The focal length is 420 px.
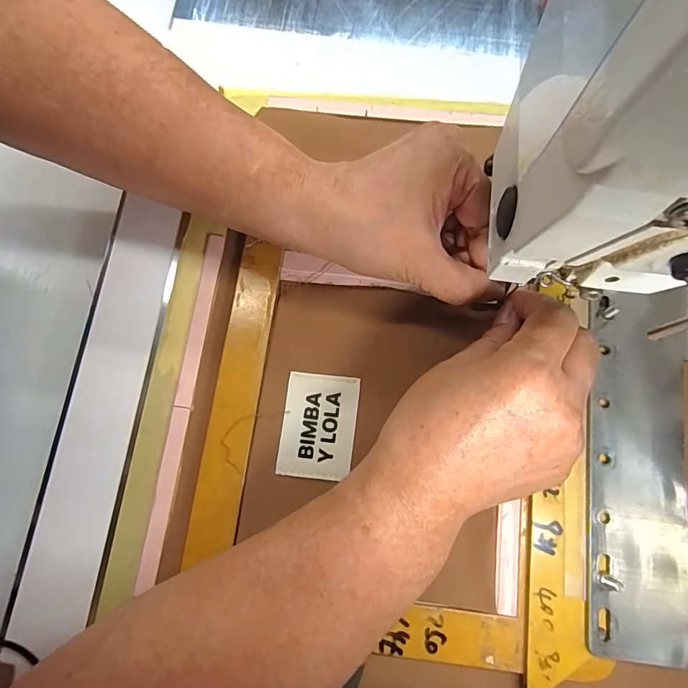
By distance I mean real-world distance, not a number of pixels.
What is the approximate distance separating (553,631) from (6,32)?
0.376m

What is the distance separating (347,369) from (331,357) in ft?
0.040

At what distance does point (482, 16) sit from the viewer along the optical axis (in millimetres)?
320

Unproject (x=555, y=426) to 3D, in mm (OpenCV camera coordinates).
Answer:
(88, 35, 173)

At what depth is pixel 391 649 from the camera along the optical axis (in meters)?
0.206

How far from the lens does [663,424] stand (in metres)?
0.221

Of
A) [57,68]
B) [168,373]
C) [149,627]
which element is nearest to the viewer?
[149,627]

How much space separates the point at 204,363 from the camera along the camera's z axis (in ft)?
0.834

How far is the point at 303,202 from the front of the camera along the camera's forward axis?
210 millimetres

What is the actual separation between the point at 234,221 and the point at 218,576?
0.570 feet

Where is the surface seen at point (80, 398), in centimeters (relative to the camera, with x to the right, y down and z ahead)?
(-15.2, 3.2, 24.9)

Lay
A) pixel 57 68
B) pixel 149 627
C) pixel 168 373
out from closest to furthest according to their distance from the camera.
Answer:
1. pixel 149 627
2. pixel 57 68
3. pixel 168 373

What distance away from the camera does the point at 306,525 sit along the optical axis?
0.181 meters

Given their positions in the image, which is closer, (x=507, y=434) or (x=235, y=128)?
(x=507, y=434)

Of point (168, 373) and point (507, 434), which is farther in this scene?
point (168, 373)

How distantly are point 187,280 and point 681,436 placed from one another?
0.972 ft

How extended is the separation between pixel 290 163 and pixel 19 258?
22.0 cm

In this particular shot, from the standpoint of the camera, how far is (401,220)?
8.14 inches

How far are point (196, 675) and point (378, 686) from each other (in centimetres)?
10.1

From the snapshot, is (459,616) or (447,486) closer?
(447,486)

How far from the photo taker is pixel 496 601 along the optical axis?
8.25 inches

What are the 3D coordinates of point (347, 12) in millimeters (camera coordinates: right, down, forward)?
(3, -244, 326)

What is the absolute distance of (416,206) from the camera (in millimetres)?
207
